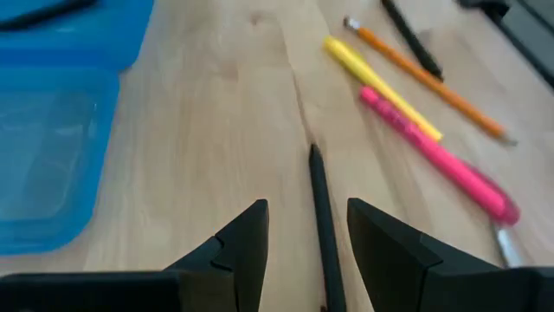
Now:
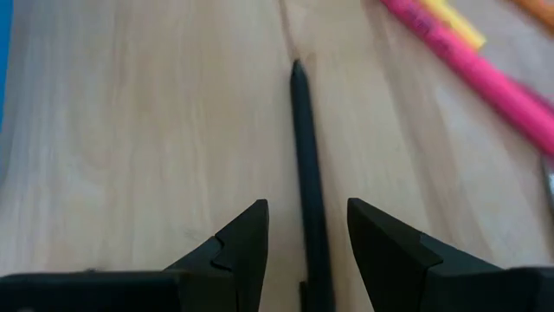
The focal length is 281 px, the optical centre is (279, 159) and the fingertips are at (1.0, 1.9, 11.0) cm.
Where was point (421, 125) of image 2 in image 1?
[404, 193]
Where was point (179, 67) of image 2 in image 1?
[227, 144]
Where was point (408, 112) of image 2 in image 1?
[394, 183]
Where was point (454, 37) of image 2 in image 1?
[422, 132]
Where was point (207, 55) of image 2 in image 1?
[248, 137]
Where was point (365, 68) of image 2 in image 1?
[362, 152]
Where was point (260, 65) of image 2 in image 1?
[287, 146]
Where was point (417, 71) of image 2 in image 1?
[398, 154]
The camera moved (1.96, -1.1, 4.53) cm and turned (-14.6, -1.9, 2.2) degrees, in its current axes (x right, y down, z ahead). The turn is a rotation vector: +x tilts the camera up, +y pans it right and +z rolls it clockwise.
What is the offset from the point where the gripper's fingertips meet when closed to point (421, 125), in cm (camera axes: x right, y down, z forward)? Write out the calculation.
In image 1: (404, 193)
Lens distortion: small
Corrected for the turn = (404, 193) rotated by (14.6, 1.9, -2.2) degrees = (416, 116)
Parallax in y = 116 - 125 = -9 px, too small to triangulate
Estimated depth ≈ 12.8 cm
Right of the camera = (x - centre x) × depth / focal length = (421 - 279) × 12.8 / 281 = 6.5 cm
Down from the camera = (y - centre y) × depth / focal length = (125 - 159) × 12.8 / 281 = -1.5 cm
Offset = (right, down, depth) - fingertips = (6.5, -1.5, 12.8) - (1.0, 1.9, 11.0) = (5.5, -3.4, 1.8) cm
Between the fingers? no
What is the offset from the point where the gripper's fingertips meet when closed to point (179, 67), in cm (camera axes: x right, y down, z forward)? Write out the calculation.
In image 1: (227, 144)
Lens distortion: small
Corrected for the turn = (227, 144) rotated by (14.6, 1.9, -2.2) degrees = (232, 72)
Parallax in x = 232 - 179 = 53 px
Pixels from centre = 232 - 279 = -47 px
Depth = (focal length × move right - pixels from centre × move ahead) / parallax = (281 × 1.96 - (-47) × 4.53) / 53 = (550.76 - (-212.91)) / 53 = 763.67 / 53 = 14.4 cm
Right of the camera = (x - centre x) × depth / focal length = (179 - 279) × 14.4 / 281 = -5.1 cm
Down from the camera = (y - centre y) × depth / focal length = (67 - 159) × 14.4 / 281 = -4.7 cm
Offset = (right, down, depth) - fingertips = (-5.1, -4.7, 14.4) - (1.0, 1.9, 11.0) = (-6.1, -6.6, 3.4) cm
Between the fingers? no
